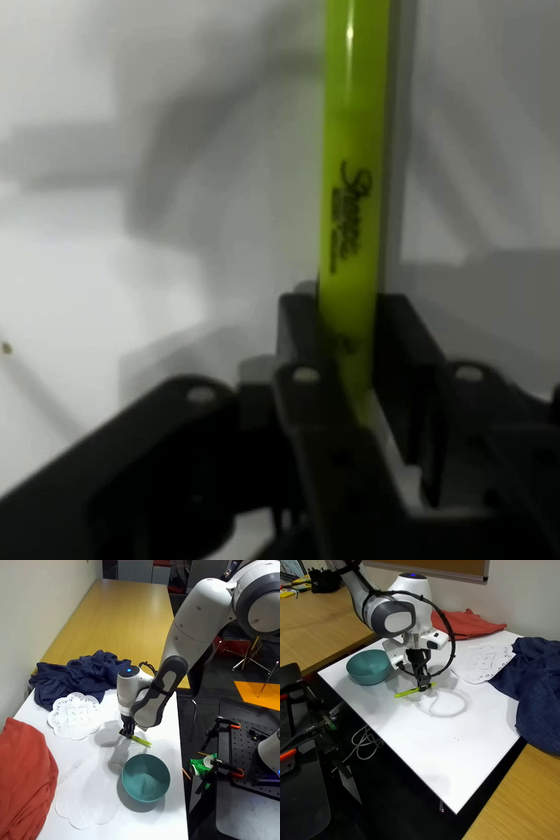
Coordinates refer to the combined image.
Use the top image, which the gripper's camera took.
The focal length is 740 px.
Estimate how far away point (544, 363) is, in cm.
17.6
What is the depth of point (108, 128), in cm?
16.2
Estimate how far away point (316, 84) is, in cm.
15.8
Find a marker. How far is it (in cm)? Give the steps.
Location: (359, 100)
Opposite edges: (322, 151), (385, 153)
Span in pixels = sqrt((385 - 322)^2 + (153 - 151)^2) = 63 px
Real span: about 1.3 cm
Distance = focal length * real span / span in pixels = 740 * 1.3 / 63 = 15.3 cm
